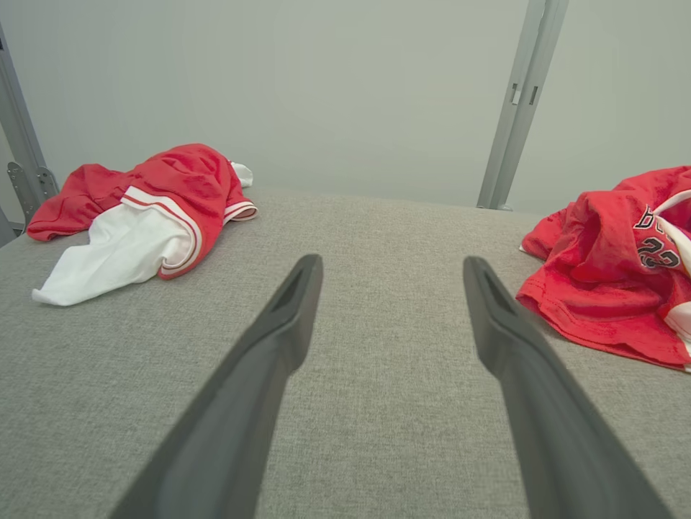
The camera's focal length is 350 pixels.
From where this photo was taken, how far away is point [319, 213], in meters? Roughly 0.407 meters.
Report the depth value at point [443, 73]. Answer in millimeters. Its depth is about 637 millimeters.
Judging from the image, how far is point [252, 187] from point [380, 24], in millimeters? roughly 388 millimeters
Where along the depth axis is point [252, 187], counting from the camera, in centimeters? 48.3 centimeters from the camera.
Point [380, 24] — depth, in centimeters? Close to 60.2 centimeters.
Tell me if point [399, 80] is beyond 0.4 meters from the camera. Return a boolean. True
